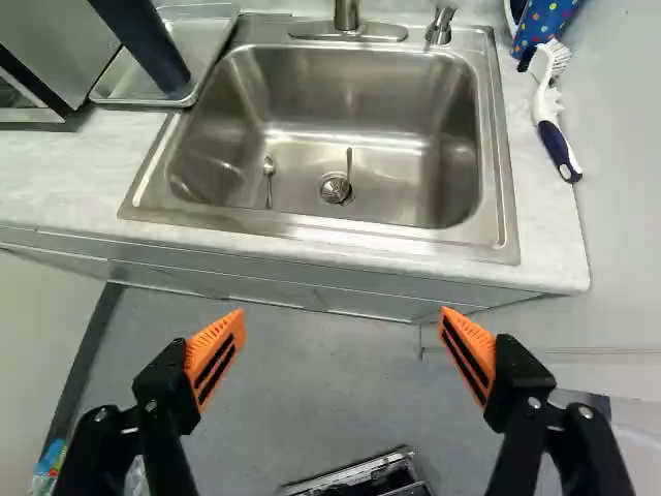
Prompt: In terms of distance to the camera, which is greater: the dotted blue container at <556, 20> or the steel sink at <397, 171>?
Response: The steel sink.

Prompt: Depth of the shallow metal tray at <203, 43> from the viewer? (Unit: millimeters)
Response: 550 mm.

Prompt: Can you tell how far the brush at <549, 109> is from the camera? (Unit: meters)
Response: 0.42 m.

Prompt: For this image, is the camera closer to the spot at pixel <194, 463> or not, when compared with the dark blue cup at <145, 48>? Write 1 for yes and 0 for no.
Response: 0

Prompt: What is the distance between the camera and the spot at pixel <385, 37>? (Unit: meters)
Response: 0.52 m.

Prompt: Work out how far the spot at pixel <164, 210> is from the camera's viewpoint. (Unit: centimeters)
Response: 41 cm.

